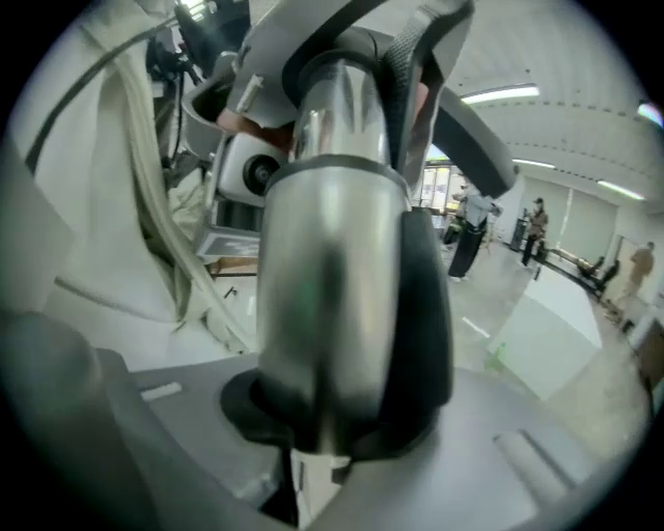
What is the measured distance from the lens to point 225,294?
1457 mm

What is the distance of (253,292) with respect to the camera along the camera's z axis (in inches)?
60.17
